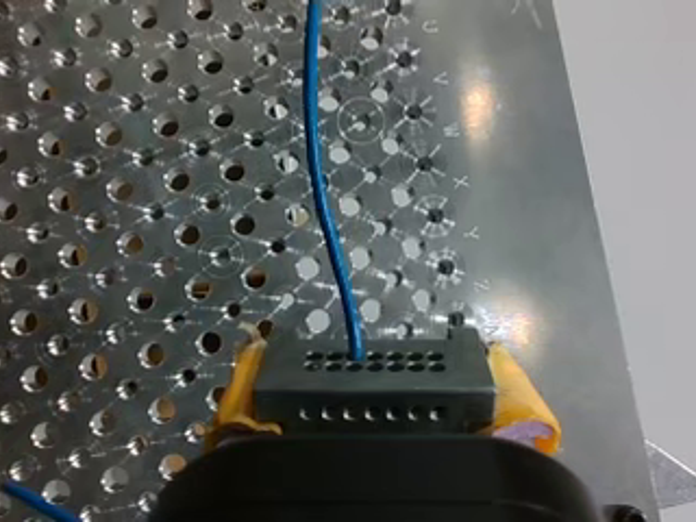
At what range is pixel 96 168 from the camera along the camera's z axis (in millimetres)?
237

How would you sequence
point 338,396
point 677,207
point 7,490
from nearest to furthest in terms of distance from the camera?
point 338,396, point 7,490, point 677,207

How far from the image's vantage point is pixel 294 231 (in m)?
0.240

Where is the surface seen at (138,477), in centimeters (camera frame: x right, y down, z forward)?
(-7.3, 7.6, 22.9)

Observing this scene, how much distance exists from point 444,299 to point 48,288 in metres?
0.141

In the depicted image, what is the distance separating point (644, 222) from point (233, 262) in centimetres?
16.2

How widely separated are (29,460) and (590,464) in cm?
20.1

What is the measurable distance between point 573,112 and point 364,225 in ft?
0.302

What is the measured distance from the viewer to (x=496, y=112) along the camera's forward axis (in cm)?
25.0

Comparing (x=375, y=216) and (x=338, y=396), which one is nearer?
(x=338, y=396)

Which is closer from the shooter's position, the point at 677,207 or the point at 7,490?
the point at 7,490

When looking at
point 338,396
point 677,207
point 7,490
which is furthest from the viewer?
point 677,207

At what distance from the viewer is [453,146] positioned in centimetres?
24.7

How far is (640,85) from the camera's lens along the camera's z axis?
26.3cm

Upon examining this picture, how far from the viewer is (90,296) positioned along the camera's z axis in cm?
23.3

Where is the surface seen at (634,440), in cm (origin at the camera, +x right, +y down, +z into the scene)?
(10.8, 6.8, 24.4)

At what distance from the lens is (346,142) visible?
244 millimetres

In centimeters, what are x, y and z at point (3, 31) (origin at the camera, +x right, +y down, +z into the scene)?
(-12.2, -8.1, 23.8)

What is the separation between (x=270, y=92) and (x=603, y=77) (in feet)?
0.432

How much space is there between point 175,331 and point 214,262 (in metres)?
0.028

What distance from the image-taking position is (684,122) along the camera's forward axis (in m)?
0.264

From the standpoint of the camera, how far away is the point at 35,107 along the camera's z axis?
0.776ft

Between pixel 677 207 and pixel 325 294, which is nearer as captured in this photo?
pixel 325 294
